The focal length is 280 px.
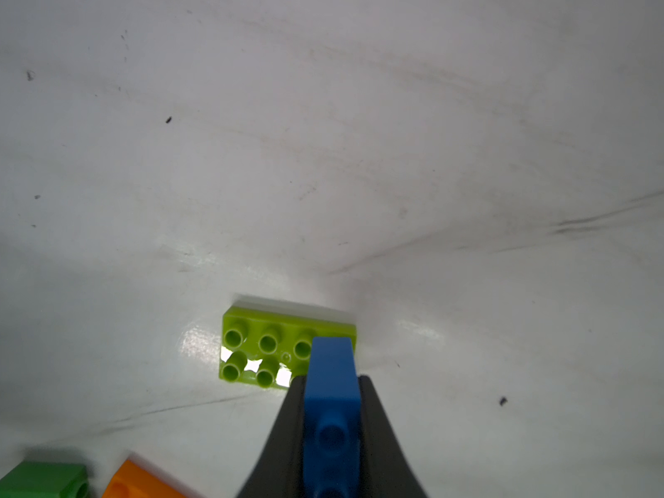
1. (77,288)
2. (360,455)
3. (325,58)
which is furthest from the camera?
(77,288)

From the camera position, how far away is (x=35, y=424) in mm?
153

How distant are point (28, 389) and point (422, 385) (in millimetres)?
208

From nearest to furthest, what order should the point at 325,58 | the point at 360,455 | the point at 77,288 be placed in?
the point at 360,455, the point at 325,58, the point at 77,288

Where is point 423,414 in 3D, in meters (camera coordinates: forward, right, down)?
(0.145, 0.046, 0.078)

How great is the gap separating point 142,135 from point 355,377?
0.441 feet

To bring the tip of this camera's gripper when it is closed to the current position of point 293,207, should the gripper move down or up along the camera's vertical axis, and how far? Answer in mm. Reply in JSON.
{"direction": "up", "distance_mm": 66}

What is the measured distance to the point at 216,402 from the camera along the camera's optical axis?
0.485ft

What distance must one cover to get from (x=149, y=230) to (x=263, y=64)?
9.1 cm

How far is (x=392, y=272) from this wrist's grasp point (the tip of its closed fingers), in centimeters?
6.0

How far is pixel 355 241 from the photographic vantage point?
132 millimetres

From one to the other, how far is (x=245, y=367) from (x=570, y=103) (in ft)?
0.60

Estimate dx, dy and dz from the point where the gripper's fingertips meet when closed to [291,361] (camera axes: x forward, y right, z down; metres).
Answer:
(0.035, -0.019, 0.001)

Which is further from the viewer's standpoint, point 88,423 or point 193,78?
point 88,423

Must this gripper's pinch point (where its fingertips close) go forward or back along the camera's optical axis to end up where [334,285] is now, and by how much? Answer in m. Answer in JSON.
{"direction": "forward", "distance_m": 0.039}

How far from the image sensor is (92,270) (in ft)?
0.45

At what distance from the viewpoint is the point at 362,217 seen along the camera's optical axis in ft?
0.43

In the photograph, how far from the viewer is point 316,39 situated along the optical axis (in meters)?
0.12

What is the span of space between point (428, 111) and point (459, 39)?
1.19 inches

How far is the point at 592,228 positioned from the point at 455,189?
6.5 cm

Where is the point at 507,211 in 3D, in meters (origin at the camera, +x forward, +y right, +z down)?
(0.127, 0.080, -0.016)

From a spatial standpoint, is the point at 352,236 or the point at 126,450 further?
the point at 126,450

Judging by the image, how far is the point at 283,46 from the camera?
11.9 cm

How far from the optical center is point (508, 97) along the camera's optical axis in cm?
12.0

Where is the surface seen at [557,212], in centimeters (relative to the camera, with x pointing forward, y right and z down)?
(12.7, 10.3, -1.6)

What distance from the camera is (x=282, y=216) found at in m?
0.13
